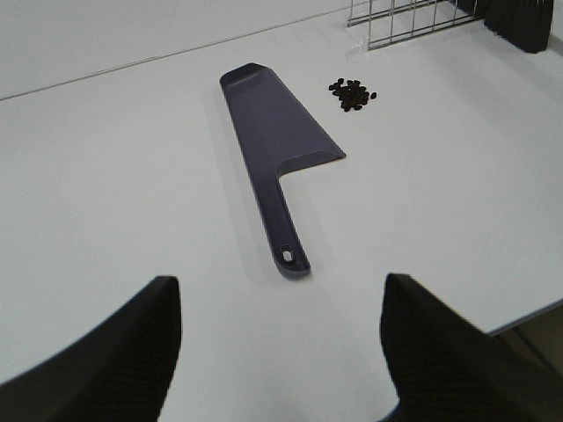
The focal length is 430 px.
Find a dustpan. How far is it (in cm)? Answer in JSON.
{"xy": [277, 141], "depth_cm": 53.7}
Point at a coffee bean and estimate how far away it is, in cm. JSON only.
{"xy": [352, 96], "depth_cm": 58.8}
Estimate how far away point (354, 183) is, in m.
0.487
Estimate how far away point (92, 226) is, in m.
0.477
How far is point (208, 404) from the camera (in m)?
0.344
